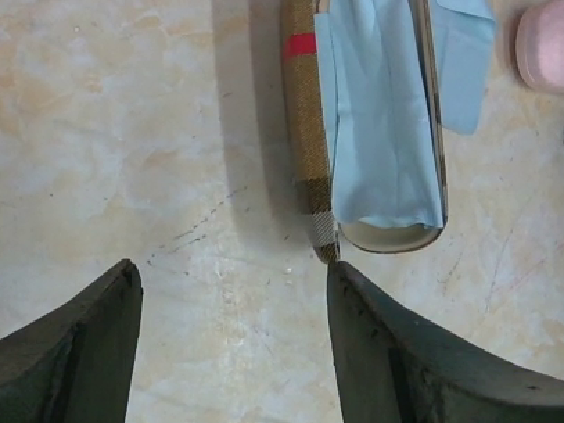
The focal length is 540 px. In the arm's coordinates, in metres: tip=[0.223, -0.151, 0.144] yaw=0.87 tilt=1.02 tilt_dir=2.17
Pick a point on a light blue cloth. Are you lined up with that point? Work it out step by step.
Light blue cloth: at (377, 121)
Where the gripper would land if lowered vertically: (133, 266)
Gap right in the image ≈ 0.127 m
Gap up in the image ≈ 0.079 m
Image right, in the arm's axes = (cos(yaw), sin(yaw)) = (cos(0.87), sin(0.87)) = (0.645, 0.764)
Image up, in the arm's axes = (-sin(yaw), cos(yaw)) = (-0.764, 0.645)
Move = gap right · image right + gap up · image up = 0.127 · (0.645, 0.764) + 0.079 · (-0.764, 0.645) = (0.022, 0.148) m
Target = tip + move = (0.223, -0.151) + (0.022, 0.148) = (0.245, -0.003) m
Length of the move = √(0.022² + 0.148²) = 0.150 m
Lined up (within 0.02 m)? 0.150 ≥ 0.02, so no
